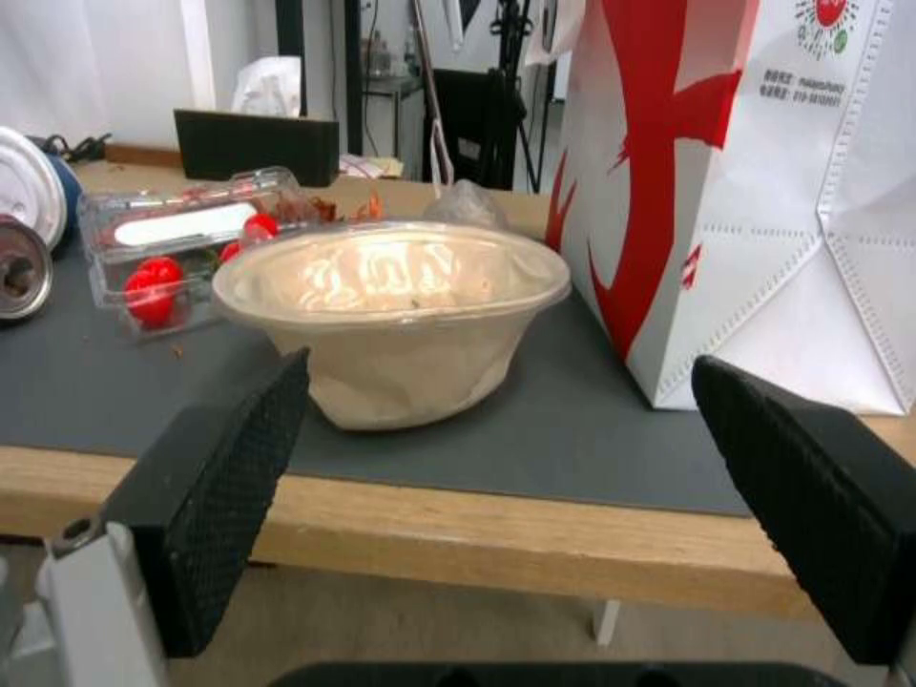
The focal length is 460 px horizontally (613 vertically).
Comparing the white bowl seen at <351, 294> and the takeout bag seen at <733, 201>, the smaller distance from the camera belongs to the takeout bag.
